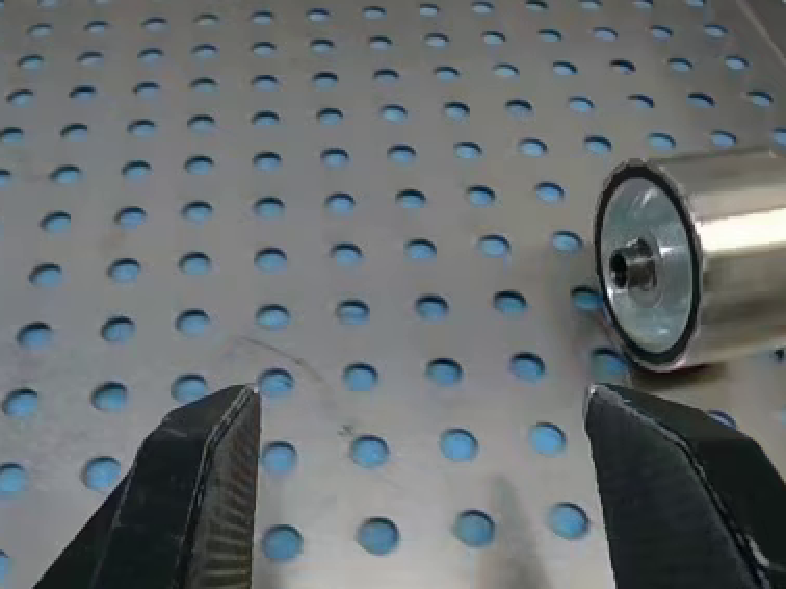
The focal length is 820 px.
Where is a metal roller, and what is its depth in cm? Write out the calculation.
Pixel: (708, 240)
Edge pixels: (699, 154), (720, 359)
Span in pixels = √((720 − 699)² + (359 − 154)²) = 206 px
True span ≈ 3.4 cm
Depth = focal length × true span ÷ span in pixels = 820 × 3.4 ÷ 206 = 13.5 cm
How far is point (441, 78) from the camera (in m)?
0.208
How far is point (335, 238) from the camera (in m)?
0.171
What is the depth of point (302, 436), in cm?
14.2
